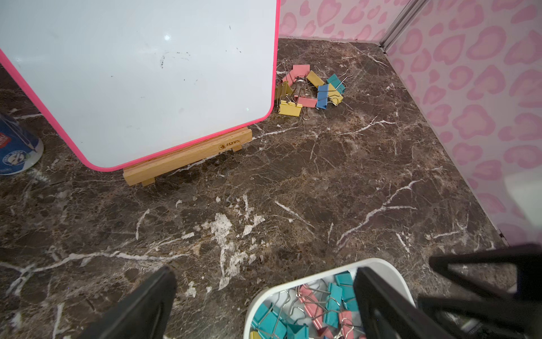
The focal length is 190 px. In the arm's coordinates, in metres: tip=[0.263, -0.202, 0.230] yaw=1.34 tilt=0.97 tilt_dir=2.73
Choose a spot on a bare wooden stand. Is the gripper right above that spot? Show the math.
Bare wooden stand: pixel (142, 173)
Spot straight below the gripper: (227, 274)
Gap right in the picture ~ -0.127 m
Gap up in the picture ~ 0.112 m
Picture right, in the arm's axes = (cos(yaw), sin(yaw)) = (cos(1.34), sin(1.34)) = (0.229, 0.973)
Picture up, in the arm's axes = (-sin(yaw), cos(yaw)) = (-0.973, 0.229)
Move = gap right * picture right + gap up * picture up = -0.127 * (0.229, 0.973) + 0.112 * (-0.973, 0.229) = (-0.138, -0.098) m
Goal = tip + move = (0.263, -0.202) + (-0.138, -0.098) = (0.125, -0.300) m
Distance to move = sqrt((-0.138)**2 + (-0.098)**2) = 0.169 m
Lined up (within 0.02 m)? 0.169 >= 0.02, so no
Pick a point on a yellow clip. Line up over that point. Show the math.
Yellow clip: pixel (290, 108)
Spot straight below the gripper: (227, 274)
Gap right in the picture ~ 0.108 m
Gap up in the picture ~ 0.304 m
Picture right, in the arm's axes = (cos(yaw), sin(yaw)) = (cos(1.34), sin(1.34)) = (0.229, 0.973)
Picture up, in the arm's axes = (-sin(yaw), cos(yaw)) = (-0.973, 0.229)
Move = gap right * picture right + gap up * picture up = 0.108 * (0.229, 0.973) + 0.304 * (-0.973, 0.229) = (-0.271, 0.175) m
Goal = tip + move = (0.263, -0.202) + (-0.271, 0.175) = (-0.008, -0.027) m
Distance to move = sqrt((-0.271)**2 + 0.175**2) = 0.323 m
Lined up before moving (within 0.02 m)? 0.323 >= 0.02, so no
